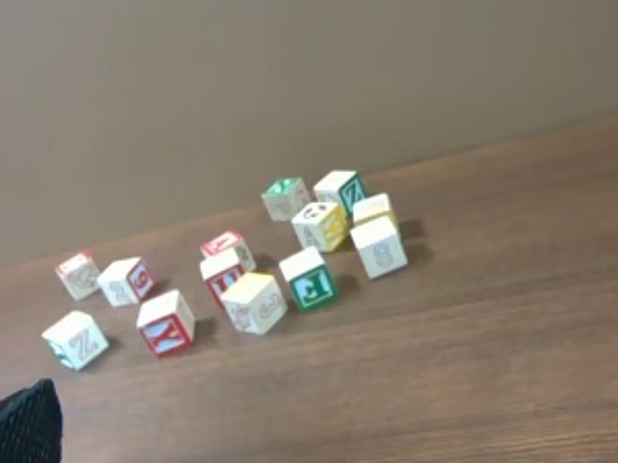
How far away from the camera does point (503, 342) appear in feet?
1.244

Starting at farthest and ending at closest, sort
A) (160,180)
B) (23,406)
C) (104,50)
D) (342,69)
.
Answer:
(160,180) > (104,50) > (342,69) > (23,406)

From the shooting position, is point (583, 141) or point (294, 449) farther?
point (583, 141)

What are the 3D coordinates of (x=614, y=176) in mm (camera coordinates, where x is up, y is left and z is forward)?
(40, -229, 478)

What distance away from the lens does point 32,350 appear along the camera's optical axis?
0.598 m

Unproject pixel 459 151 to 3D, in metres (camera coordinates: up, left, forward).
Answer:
(0.075, -0.143, 0.619)

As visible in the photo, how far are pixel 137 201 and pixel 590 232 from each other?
470mm

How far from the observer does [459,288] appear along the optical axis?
0.439 m

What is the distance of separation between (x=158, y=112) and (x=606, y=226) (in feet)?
1.416

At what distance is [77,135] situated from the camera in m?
0.697

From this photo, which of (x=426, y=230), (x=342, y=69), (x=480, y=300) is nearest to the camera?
(x=480, y=300)

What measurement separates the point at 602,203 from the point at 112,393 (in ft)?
1.207

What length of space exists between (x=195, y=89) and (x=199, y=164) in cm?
8.0

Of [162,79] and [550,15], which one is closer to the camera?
[550,15]

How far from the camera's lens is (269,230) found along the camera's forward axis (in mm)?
627

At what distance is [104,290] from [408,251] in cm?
26.8

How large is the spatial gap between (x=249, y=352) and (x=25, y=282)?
0.374 m

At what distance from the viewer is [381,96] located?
0.609 metres

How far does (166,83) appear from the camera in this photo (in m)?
0.647

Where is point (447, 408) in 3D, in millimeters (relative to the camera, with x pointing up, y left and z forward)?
(-93, -74, 356)

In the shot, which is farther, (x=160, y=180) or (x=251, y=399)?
(x=160, y=180)

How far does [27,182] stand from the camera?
742mm

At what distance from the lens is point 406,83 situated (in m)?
0.598
